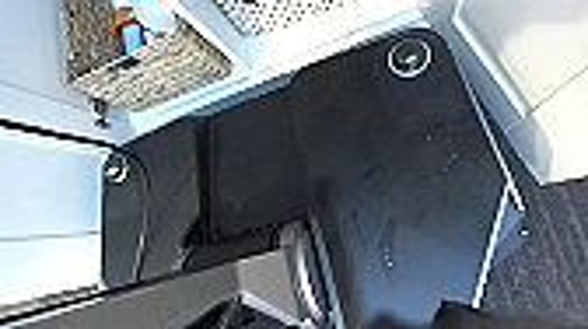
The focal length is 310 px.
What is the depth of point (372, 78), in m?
0.433
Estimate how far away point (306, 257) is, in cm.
34.1
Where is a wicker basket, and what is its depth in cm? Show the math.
Pixel: (180, 64)
Edges: (68, 40), (209, 81)
Span in the image = √((209 − 68)² + (81 − 40)²) = 147 px
True span ≈ 33.1 cm
Depth = focal length × true span / span in the image = 310 × 33.1 / 147 = 69.8 cm
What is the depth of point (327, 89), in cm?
45.8
